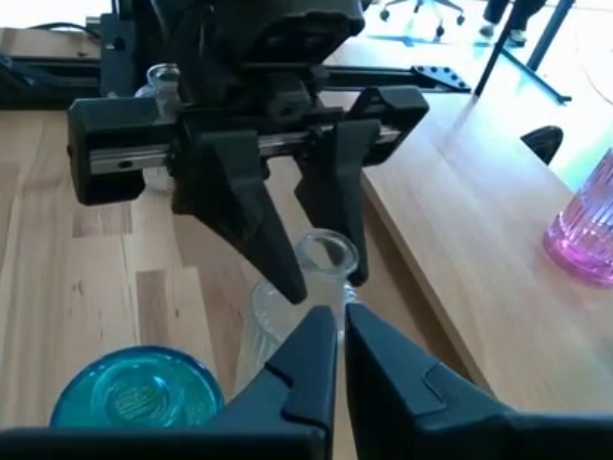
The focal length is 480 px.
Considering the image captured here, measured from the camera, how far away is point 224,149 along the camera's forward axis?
7.80 inches

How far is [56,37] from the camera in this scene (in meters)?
0.576

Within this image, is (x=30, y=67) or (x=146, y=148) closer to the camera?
(x=146, y=148)

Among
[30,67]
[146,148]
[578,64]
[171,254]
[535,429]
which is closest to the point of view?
[535,429]

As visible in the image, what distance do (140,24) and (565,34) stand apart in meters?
4.065

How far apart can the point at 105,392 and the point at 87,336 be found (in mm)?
129

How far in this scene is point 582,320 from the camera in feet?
1.082

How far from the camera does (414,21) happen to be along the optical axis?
3421 mm

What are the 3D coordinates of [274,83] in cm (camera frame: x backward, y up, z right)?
(-22.3, 6.8, -1.5)

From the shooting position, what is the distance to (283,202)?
0.433 metres

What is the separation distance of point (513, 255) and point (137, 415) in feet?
0.971

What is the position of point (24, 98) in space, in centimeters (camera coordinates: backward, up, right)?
(-45.6, 12.8, -27.4)

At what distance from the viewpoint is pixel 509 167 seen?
0.462m

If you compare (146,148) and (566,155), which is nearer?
(146,148)

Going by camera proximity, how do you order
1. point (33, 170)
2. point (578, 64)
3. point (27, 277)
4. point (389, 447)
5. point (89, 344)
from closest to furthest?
point (389, 447)
point (89, 344)
point (27, 277)
point (33, 170)
point (578, 64)

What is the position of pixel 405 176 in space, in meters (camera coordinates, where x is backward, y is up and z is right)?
(-0.419, 0.046, 0.086)

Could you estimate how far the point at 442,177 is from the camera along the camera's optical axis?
0.429 metres

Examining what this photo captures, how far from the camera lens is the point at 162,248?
366 mm

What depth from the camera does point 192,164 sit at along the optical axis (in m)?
0.201

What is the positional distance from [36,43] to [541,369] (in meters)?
0.612

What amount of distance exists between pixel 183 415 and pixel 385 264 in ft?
0.796

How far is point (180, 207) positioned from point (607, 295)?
0.314 m

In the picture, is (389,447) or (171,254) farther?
(171,254)
